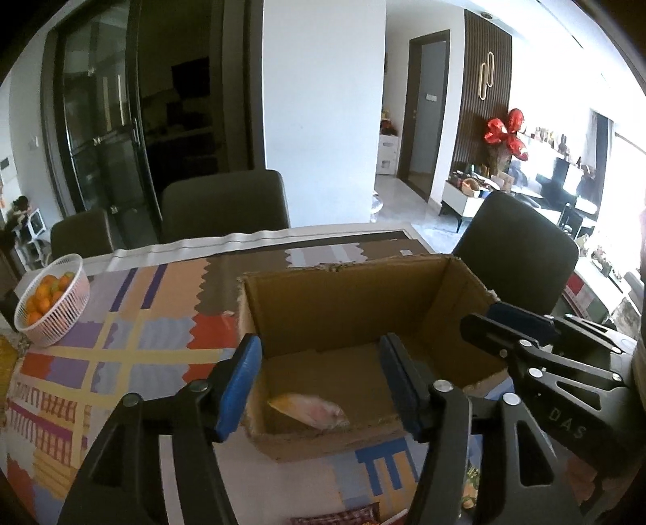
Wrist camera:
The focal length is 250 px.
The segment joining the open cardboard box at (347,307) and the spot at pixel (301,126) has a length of 111 cm.
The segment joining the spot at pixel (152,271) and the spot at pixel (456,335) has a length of 57 cm.
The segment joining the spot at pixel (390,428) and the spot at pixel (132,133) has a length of 163 cm.
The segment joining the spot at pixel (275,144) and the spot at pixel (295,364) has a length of 112 cm.
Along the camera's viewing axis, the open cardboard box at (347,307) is 27 cm out.
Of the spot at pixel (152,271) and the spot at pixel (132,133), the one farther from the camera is the spot at pixel (132,133).
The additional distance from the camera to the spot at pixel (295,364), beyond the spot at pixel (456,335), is 4 cm.
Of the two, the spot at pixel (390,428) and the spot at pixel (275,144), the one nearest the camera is the spot at pixel (390,428).
